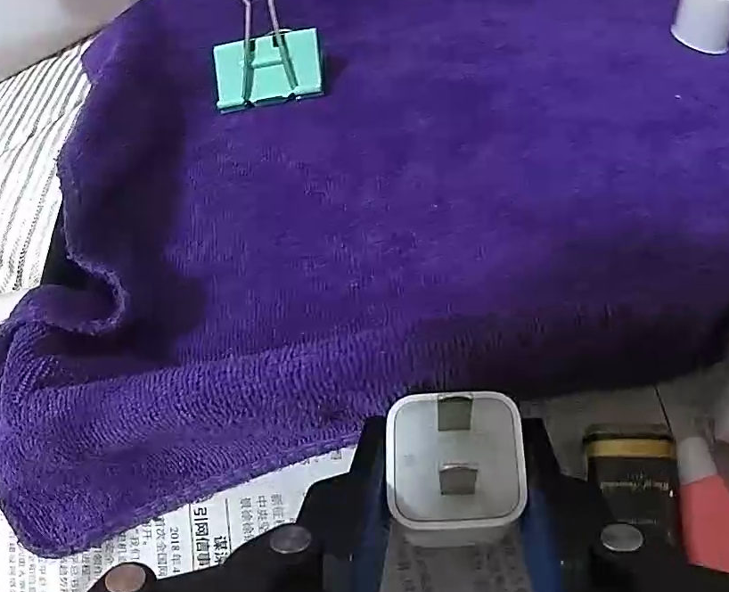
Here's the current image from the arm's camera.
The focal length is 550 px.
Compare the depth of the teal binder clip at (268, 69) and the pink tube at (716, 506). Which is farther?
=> Looks like the teal binder clip.
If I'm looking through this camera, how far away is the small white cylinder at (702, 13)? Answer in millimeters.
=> It's roughly 189 millimetres from the lens.
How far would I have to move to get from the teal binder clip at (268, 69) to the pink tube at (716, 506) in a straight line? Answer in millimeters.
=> Around 201 millimetres, point to point.
